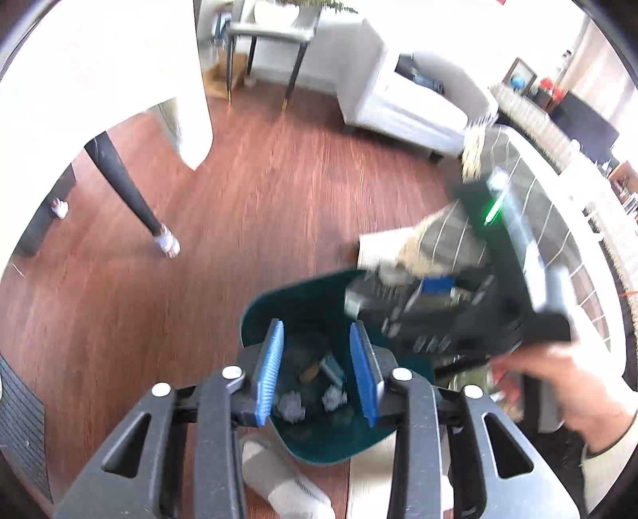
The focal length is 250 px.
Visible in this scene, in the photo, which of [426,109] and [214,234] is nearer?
[214,234]

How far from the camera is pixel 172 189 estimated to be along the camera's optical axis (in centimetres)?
66.8

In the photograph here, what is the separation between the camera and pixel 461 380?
43.5 cm

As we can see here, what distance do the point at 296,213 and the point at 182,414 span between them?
710 mm

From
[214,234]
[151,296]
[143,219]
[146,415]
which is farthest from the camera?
[214,234]

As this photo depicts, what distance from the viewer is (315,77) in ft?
4.064

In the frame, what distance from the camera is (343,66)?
3.107 ft

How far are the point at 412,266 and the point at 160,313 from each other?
1.796 feet

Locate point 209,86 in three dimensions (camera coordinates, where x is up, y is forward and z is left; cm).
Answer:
(101.0, 102.1, 61.1)

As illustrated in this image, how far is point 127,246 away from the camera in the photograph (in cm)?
53.7

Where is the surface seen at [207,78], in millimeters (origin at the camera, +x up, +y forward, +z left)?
(1083, 1013, 636)

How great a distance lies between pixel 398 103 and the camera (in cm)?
84.2

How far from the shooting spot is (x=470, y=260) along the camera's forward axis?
0.271 m

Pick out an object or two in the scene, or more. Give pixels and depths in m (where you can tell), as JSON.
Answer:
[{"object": "bin", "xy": [274, 303], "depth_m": 0.321}, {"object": "pack", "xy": [415, 303]}]

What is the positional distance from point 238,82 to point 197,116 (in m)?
1.253

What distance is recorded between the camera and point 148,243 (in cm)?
56.2

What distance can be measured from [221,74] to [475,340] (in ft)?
5.669

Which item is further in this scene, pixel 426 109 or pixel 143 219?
pixel 426 109
